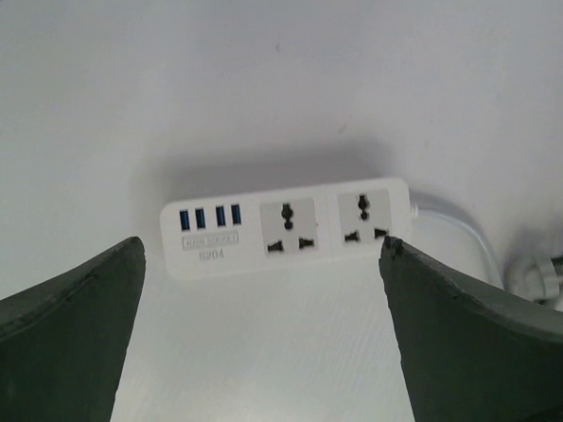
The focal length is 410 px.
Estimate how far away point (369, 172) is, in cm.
28.9
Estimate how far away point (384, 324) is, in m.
0.292
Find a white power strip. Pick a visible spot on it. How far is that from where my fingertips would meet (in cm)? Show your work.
Where the fingertips would meet: pixel (261, 245), depth ≈ 14.9 cm
White power strip: pixel (279, 228), depth ≈ 25.4 cm
Ahead = object depth - fingertip depth = 25.4 - 14.9 = 10.5 cm
Right of the fingertips ≈ 1.0 cm
Down from the fingertips ≈ 0.2 cm
Total distance = sqrt(ahead^2 + right^2 + down^2) = sqrt(10.5^2 + 1.0^2 + 0.2^2) = 10.5 cm
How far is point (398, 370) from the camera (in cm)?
29.4
